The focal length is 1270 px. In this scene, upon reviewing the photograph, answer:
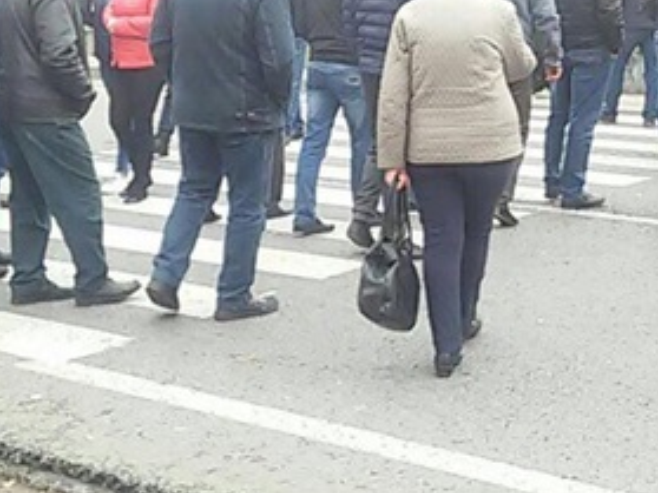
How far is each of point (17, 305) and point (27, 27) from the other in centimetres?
144

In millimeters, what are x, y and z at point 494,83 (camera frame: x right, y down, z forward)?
(681, -670, 5174)

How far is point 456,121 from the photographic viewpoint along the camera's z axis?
5.13 meters

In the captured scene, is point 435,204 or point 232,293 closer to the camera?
point 435,204

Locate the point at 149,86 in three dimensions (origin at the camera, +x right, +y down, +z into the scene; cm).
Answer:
(-124, -111, 876)

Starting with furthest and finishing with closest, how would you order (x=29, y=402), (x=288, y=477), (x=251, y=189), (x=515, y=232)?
(x=515, y=232) → (x=251, y=189) → (x=29, y=402) → (x=288, y=477)

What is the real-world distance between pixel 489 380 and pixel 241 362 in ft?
3.58

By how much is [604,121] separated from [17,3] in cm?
851

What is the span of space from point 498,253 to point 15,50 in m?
3.03

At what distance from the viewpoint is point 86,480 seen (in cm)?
442

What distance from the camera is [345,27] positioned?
7815 mm

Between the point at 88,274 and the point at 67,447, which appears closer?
the point at 67,447

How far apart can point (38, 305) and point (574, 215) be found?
149 inches

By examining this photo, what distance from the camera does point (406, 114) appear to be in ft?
17.0

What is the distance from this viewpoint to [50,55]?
19.8 ft

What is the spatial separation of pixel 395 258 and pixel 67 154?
1886 mm

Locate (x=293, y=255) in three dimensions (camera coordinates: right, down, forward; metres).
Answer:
(-0.21, 0.05, 7.62)

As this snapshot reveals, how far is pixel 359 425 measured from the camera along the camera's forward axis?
15.7 feet

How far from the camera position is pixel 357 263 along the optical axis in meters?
7.41

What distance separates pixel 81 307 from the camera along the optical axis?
6.50m

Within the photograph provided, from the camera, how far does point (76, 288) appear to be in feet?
21.5

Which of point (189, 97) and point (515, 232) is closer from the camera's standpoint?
point (189, 97)

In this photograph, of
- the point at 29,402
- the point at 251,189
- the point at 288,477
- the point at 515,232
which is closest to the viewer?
the point at 288,477
